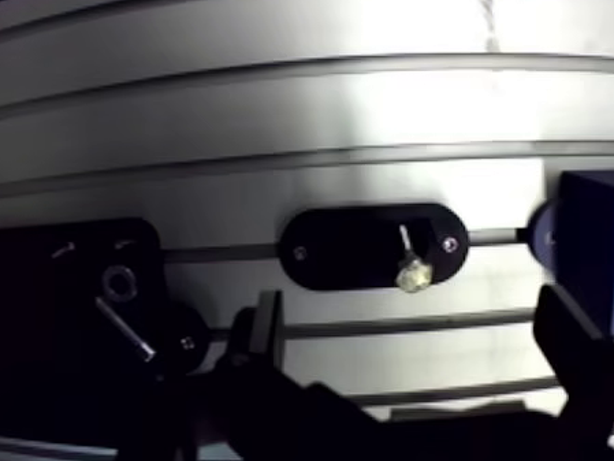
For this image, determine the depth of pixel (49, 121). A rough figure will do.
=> 28 centimeters.
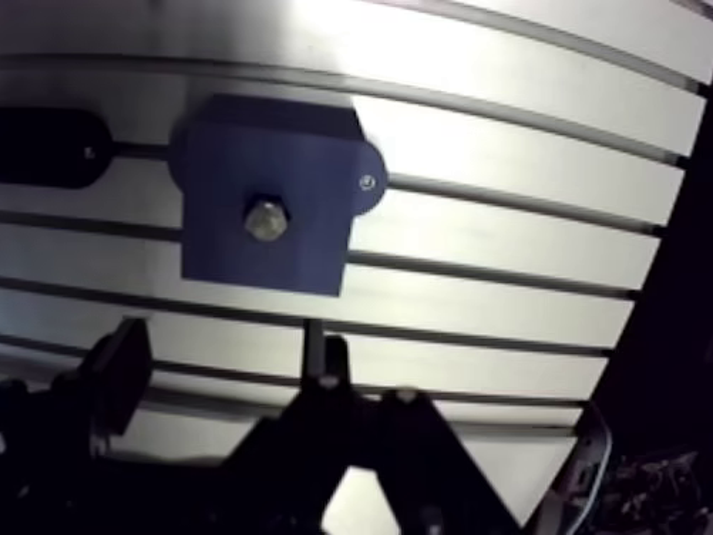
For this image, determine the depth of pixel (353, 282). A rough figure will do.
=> 33 centimeters.
